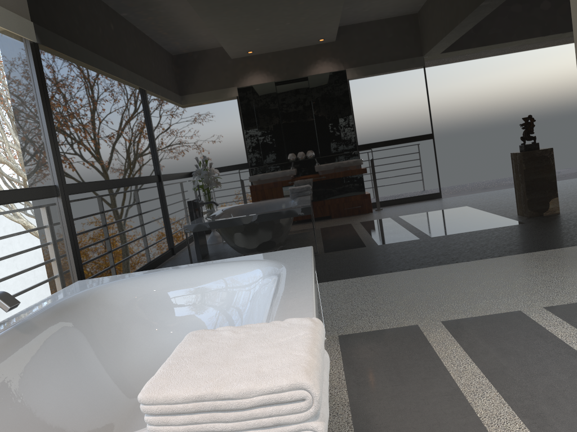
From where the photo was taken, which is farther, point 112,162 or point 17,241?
point 17,241

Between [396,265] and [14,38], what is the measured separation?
6838 millimetres

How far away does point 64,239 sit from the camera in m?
7.28

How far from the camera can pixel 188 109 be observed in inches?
151

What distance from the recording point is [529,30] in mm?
3674

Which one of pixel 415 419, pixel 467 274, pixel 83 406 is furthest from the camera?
pixel 467 274

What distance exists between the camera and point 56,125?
3.89 metres

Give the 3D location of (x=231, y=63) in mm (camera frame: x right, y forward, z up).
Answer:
(-434, 3789, 1122)

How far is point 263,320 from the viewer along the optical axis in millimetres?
1606

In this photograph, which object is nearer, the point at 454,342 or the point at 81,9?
the point at 454,342

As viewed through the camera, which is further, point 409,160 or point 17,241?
point 17,241

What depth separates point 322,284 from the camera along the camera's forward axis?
3.88 m

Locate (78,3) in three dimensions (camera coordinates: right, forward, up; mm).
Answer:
(-1596, 3788, 1575)

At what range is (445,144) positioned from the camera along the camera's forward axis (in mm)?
3784

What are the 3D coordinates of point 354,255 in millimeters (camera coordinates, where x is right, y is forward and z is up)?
(512, 3898, -349)

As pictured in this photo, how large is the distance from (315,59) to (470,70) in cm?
116

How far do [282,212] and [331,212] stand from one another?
1.25 ft

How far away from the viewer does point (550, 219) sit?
3.81m

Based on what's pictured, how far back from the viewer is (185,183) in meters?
3.89

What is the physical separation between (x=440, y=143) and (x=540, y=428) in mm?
2520

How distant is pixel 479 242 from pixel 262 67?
2134 millimetres

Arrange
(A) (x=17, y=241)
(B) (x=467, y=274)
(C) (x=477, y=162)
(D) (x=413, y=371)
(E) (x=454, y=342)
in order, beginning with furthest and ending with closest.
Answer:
(A) (x=17, y=241)
(C) (x=477, y=162)
(B) (x=467, y=274)
(E) (x=454, y=342)
(D) (x=413, y=371)

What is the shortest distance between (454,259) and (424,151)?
2.87 ft
